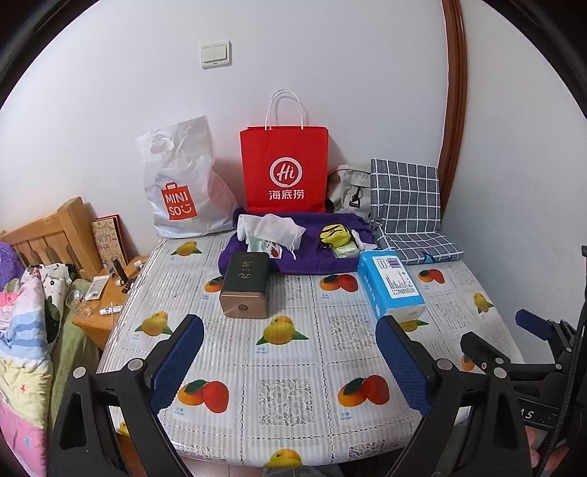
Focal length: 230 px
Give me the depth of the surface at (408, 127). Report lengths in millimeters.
Its depth is about 610 mm.
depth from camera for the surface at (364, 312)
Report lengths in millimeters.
Roughly 416 mm.
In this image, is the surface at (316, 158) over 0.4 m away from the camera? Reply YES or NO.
YES.
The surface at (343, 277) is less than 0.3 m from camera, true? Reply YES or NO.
NO.
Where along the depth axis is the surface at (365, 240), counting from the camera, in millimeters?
Estimated at 555 mm.
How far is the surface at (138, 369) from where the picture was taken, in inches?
Roughly 2.5 in from the viewpoint.
